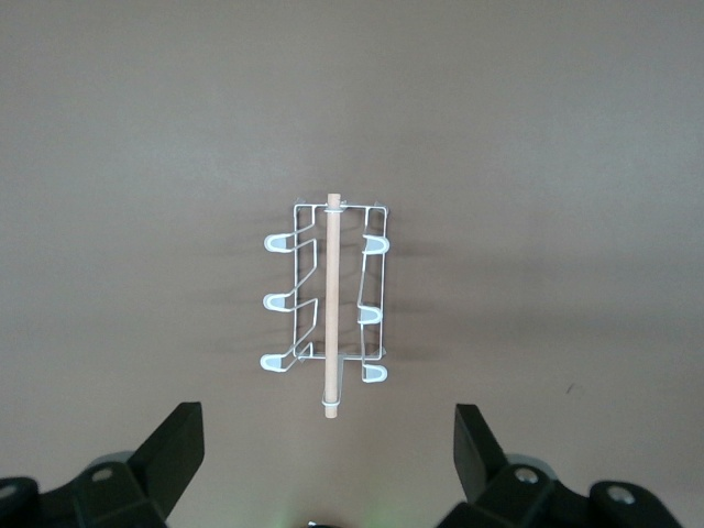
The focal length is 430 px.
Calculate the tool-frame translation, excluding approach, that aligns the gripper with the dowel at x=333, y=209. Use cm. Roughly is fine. The gripper should go 1 cm left and 10 cm up.
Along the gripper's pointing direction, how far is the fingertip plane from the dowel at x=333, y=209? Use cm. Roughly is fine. Around 29 cm to go.
